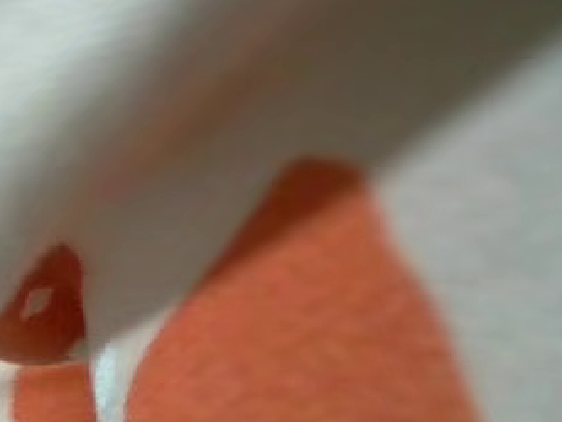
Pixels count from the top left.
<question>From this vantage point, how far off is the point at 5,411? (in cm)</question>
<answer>Around 9.5 cm</answer>
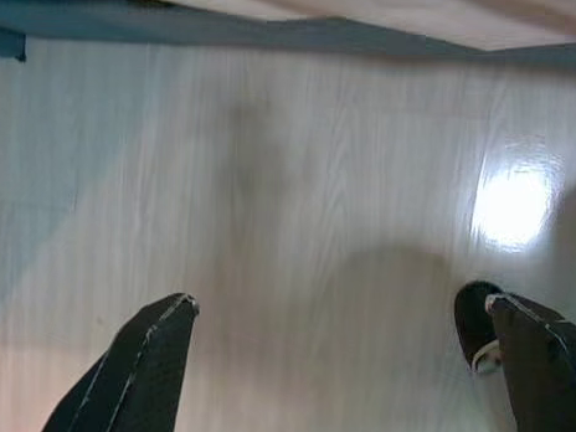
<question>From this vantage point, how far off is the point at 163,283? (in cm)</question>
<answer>Around 71.4 cm</answer>
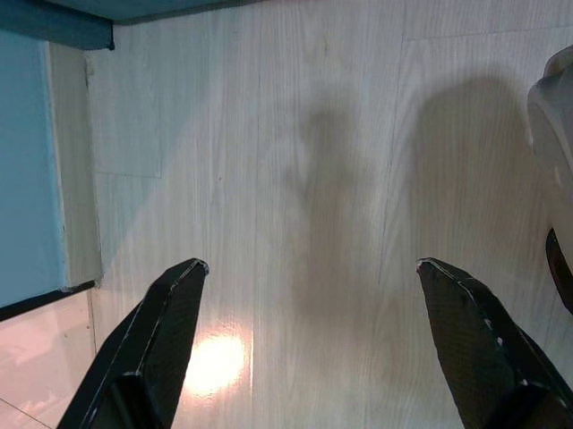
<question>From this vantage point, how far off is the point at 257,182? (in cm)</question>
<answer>Around 50.3 cm</answer>
